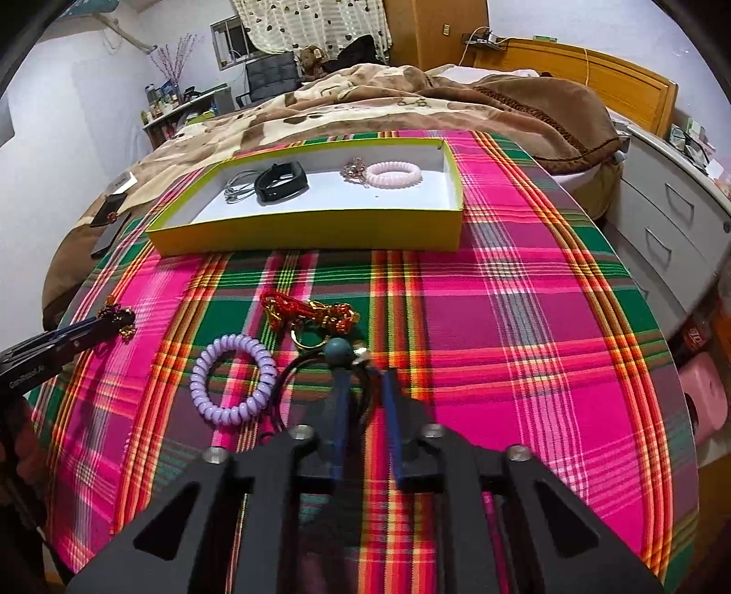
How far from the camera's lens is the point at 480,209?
21.2cm

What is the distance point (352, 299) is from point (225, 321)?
84 mm

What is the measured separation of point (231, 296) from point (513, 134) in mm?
676

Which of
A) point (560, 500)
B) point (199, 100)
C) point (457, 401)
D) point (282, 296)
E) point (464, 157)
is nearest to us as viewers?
point (560, 500)

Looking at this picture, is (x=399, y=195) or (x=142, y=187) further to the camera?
(x=142, y=187)

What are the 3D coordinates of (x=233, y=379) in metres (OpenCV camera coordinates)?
(-0.071, 0.040, 0.138)

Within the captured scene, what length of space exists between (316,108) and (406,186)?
34.78 inches

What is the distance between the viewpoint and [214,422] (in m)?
0.12

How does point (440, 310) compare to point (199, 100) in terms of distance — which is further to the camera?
point (199, 100)

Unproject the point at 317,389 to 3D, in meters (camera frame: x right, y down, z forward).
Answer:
(-0.022, 0.040, 0.131)

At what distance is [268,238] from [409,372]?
13.8 cm

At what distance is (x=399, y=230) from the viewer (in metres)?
0.17

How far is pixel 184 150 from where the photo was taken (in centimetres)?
75.8

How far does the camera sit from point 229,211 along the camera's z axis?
261 mm

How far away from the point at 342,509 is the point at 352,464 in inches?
0.83

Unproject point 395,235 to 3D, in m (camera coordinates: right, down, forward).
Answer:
(0.021, -0.046, 0.177)

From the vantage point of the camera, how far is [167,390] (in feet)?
0.45

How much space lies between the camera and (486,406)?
0.377 ft

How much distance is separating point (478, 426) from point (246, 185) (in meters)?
0.34

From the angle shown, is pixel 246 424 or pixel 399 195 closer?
pixel 246 424

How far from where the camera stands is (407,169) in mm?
263

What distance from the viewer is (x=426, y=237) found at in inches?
6.86

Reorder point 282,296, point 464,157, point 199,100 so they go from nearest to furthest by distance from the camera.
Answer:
point 282,296
point 464,157
point 199,100
